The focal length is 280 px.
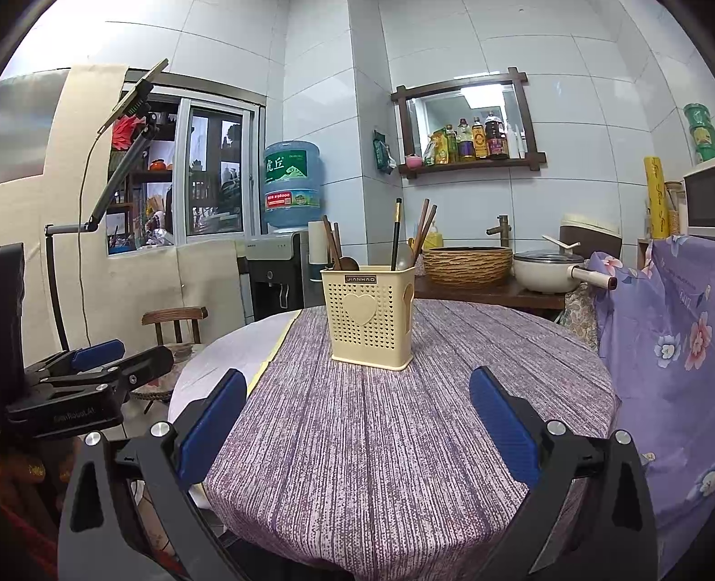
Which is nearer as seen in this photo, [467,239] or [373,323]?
[373,323]

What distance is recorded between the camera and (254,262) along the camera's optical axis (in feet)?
3.85

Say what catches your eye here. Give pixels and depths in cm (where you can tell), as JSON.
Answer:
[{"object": "sliding window", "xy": [216, 174]}, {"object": "woven basket", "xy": [467, 265], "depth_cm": 93.2}, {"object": "cream pan", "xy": [549, 269], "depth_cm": 73.6}, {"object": "low wooden sideboard", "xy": [488, 294], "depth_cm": 86.7}]

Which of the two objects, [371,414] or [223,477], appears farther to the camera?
[371,414]

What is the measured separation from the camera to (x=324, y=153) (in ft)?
3.97

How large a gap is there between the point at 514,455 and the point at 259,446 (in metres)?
0.26

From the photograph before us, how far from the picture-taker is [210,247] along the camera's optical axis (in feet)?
3.53

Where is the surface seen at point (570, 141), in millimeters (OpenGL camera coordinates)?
(1019, 710, -893)

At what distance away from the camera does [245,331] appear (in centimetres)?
63.8

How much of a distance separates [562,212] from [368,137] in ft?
3.21

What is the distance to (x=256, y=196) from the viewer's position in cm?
127.9

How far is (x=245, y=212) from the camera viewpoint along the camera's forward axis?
4.074 feet

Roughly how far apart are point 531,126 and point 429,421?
1.37 meters

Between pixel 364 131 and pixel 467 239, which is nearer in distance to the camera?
pixel 364 131

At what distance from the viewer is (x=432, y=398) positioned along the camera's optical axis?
327mm

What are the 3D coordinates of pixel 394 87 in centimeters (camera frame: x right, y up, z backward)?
(21.9, 120.2, -132.1)

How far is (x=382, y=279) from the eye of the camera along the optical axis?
393 millimetres

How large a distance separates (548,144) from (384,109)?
2.855ft
